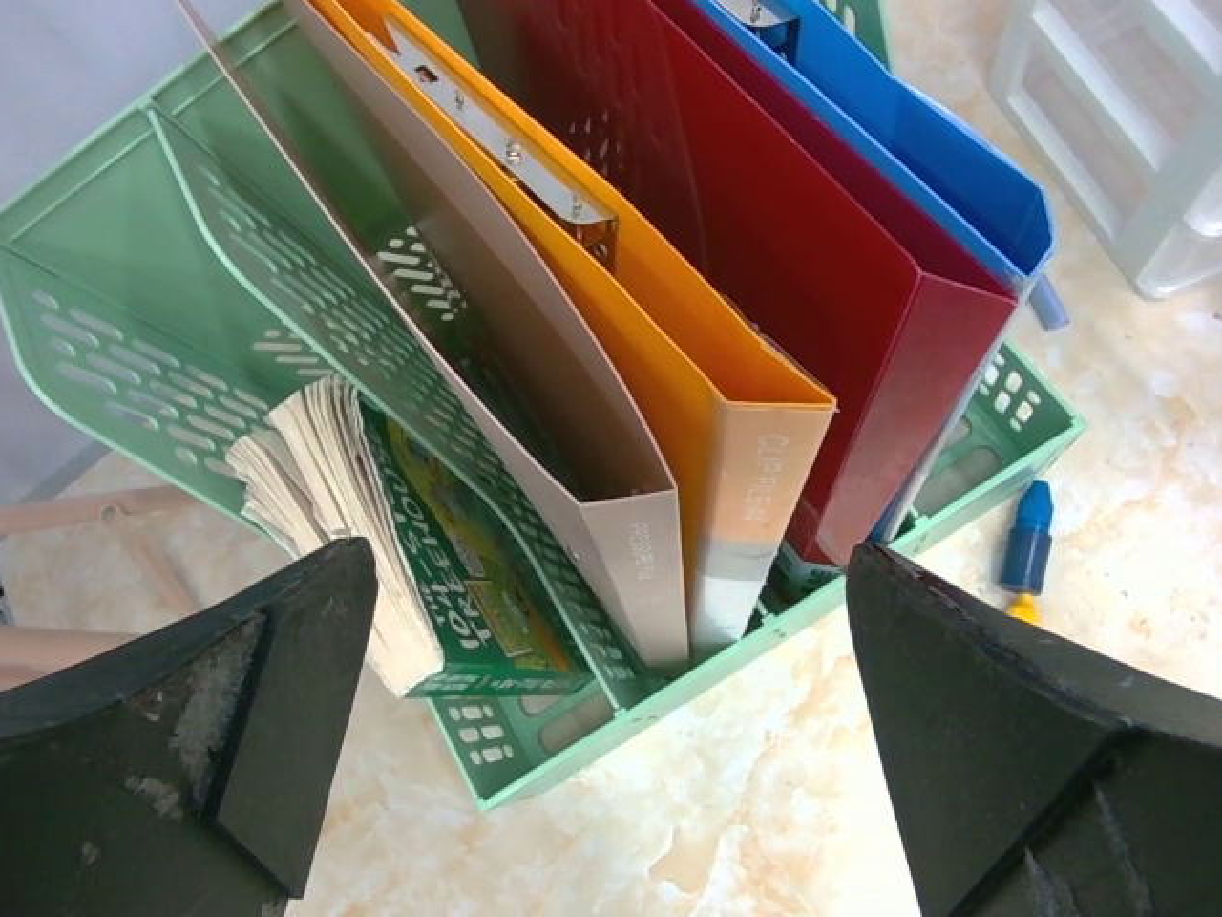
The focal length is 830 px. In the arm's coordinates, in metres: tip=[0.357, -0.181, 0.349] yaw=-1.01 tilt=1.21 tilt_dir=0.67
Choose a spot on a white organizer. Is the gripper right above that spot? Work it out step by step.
White organizer: pixel (1205, 109)
Spot straight below the gripper: (771, 679)
Offset right in the image ≈ 0.200 m
Offset up in the image ≈ 0.213 m
Image right, in the arm's axes = (cos(yaw), sin(yaw)) = (cos(-1.01), sin(-1.01)) = (0.532, -0.847)
Image up, in the arm's axes = (-sin(yaw), cos(yaw)) = (0.847, 0.532)
Move = offset right * image right + offset up * image up = 0.200 * (0.532, -0.847) + 0.213 * (0.847, 0.532) = (0.287, -0.056) m
New position = tip + move = (0.357, -0.181) + (0.287, -0.056) = (0.644, -0.237) m
Distance to move = sqrt(0.287^2 + (-0.056)^2) = 0.292 m
Lined up (within 0.02 m)? 0.292 >= 0.02, so no
